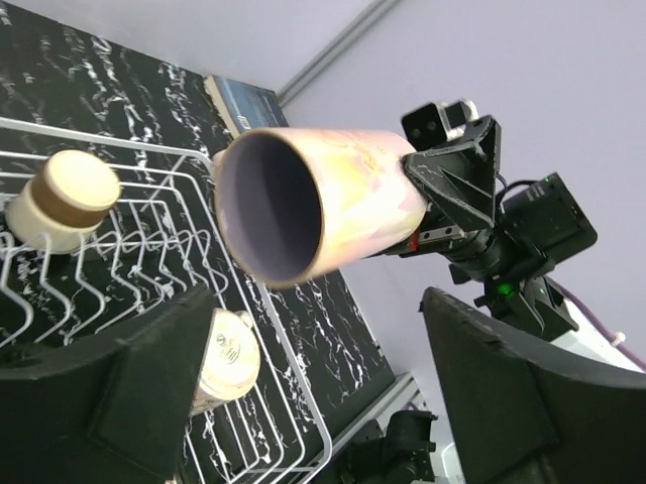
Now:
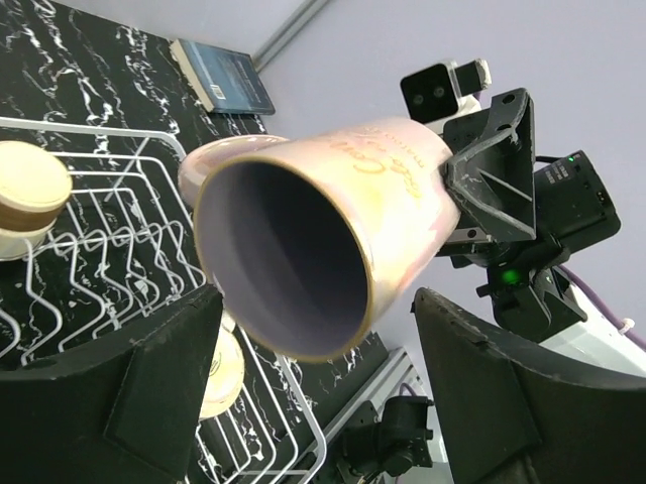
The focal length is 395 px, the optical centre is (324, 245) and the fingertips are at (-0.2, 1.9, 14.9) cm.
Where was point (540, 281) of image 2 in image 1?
[530, 290]
